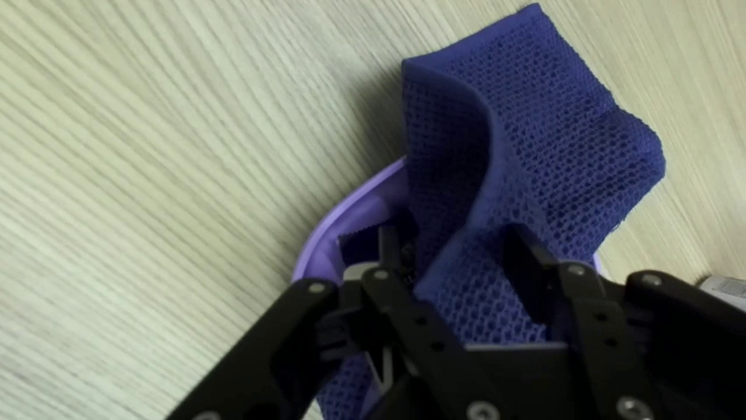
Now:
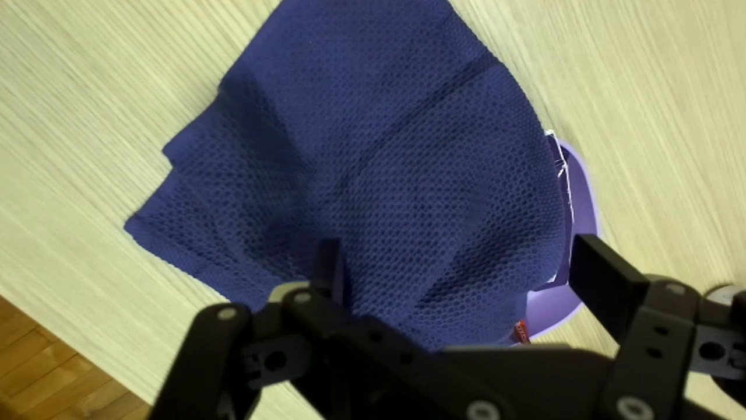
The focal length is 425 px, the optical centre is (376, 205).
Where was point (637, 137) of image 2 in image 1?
hidden
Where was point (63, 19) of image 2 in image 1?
out of view
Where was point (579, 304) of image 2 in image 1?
hidden
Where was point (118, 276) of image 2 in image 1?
out of view
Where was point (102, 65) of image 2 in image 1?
out of view
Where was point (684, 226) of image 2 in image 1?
[654, 219]
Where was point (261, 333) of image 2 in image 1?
on the gripper
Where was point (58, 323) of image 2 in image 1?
out of view
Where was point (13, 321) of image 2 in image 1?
out of view
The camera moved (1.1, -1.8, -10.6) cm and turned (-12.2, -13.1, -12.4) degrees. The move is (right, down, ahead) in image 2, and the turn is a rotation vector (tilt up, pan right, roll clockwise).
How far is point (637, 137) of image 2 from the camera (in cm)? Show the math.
Match in image 1: hidden, so can't triangulate
Depth: about 34.5 cm
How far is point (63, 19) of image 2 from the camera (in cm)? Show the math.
Match in image 1: out of view, so can't triangulate
Depth: about 25.3 cm
